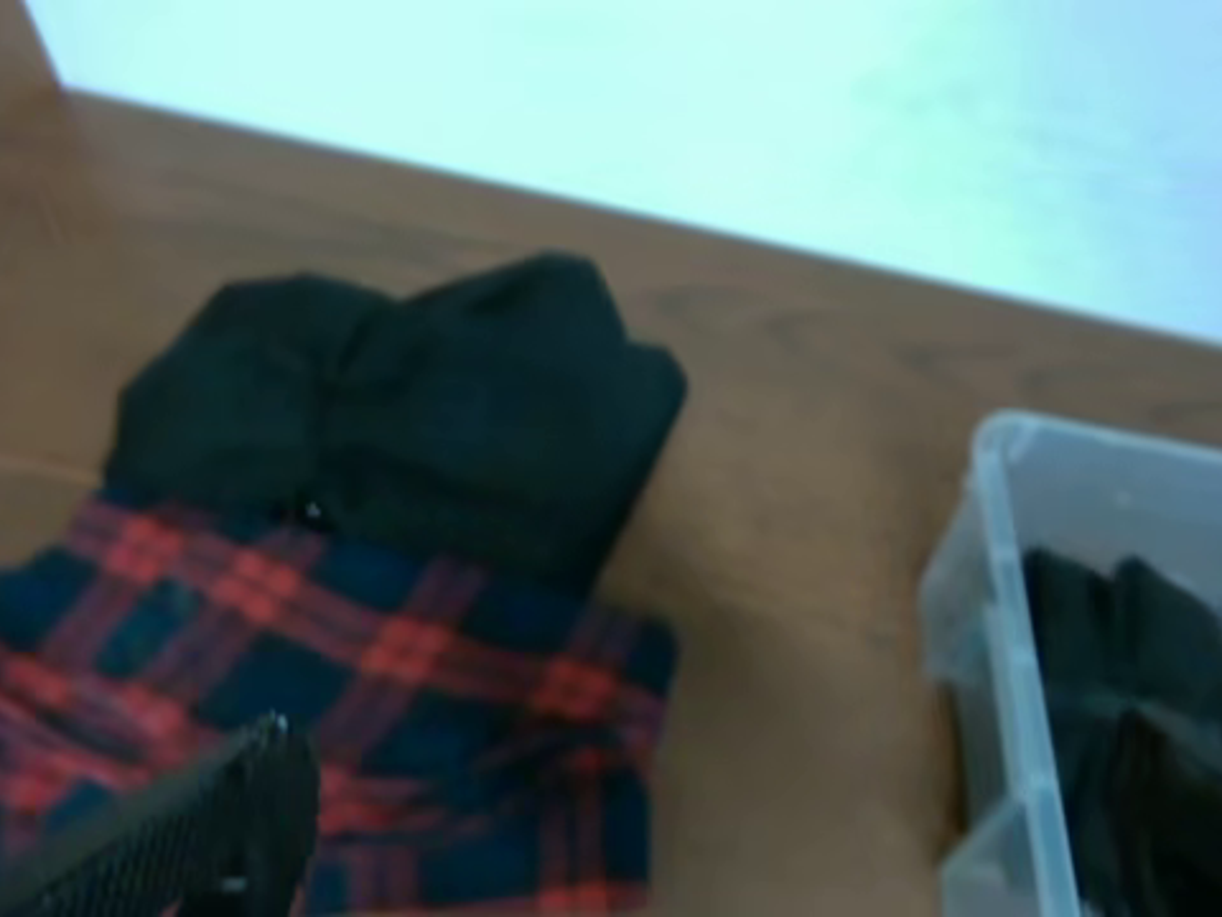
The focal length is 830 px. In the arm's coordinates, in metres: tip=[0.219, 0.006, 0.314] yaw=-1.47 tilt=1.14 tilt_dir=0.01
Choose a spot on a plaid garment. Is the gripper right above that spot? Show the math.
Plaid garment: at (255, 638)
Spot straight below the gripper: below the image
Error right in the image ≈ -0.151 m
Error up in the image ≈ 0.142 m
Image right, in the arm's axes = (cos(yaw), sin(yaw)) = (cos(-1.47), sin(-1.47)) = (0.101, -0.995)
Image up, in the arm's axes = (-sin(yaw), cos(yaw)) = (0.995, 0.101)
Move = error right × image right + error up × image up = -0.151 × (0.101, -0.995) + 0.142 × (0.995, 0.101) = (0.126, 0.165) m
New position = tip + move = (0.219, 0.006) + (0.126, 0.165) = (0.345, 0.171) m
Distance to move = √(0.126² + 0.165²) = 0.208 m
Lined up (within 0.02 m)? 0.208 ≥ 0.02, so no
